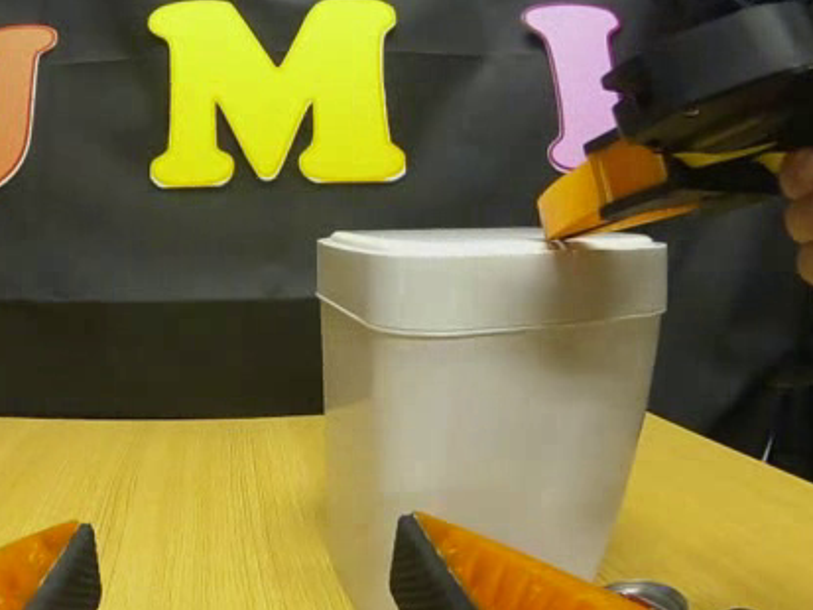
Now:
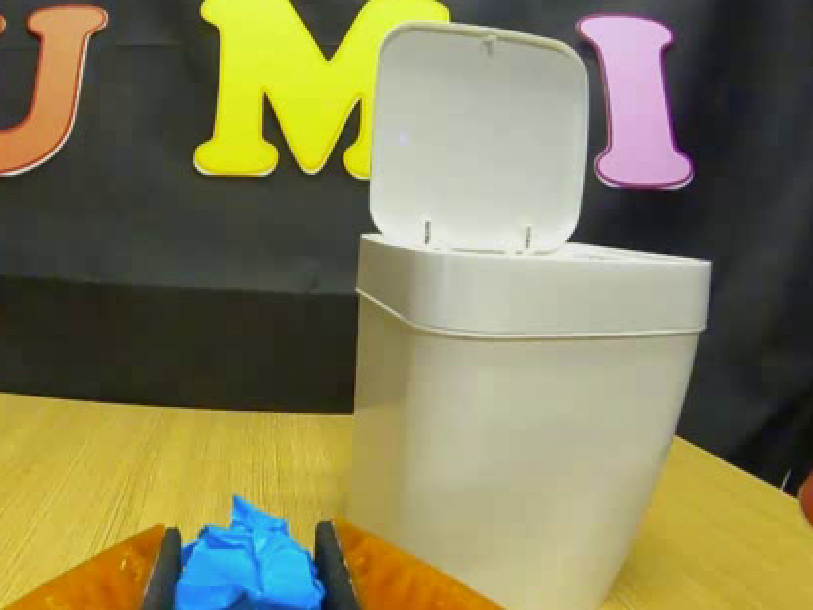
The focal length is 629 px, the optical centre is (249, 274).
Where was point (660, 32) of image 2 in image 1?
[605, 18]
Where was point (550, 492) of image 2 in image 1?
[525, 480]
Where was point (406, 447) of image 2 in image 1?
[377, 445]
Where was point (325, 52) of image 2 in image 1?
[274, 58]
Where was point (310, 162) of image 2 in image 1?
[265, 168]
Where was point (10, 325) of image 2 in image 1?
out of view
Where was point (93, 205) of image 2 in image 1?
[53, 224]
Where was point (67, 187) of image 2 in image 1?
[27, 209]
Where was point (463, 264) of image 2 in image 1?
[419, 263]
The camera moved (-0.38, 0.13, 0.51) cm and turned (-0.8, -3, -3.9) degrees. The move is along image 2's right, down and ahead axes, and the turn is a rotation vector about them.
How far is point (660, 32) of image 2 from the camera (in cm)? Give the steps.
In image 1: (605, 18)
Lens distortion: too large to triangulate
Depth by eye ≈ 69.9 cm
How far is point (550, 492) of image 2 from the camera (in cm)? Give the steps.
In image 1: (525, 480)
Lens distortion: too large to triangulate
Depth by eye ≈ 28.7 cm
